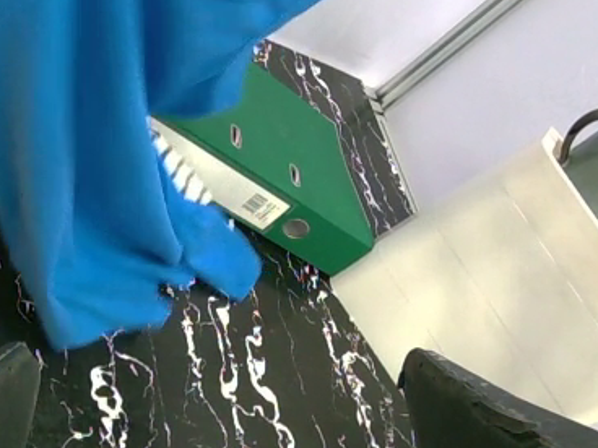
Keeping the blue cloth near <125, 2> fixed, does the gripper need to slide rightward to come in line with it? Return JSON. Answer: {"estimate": false}
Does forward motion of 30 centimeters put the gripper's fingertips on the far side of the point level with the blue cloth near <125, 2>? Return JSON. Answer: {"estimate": true}
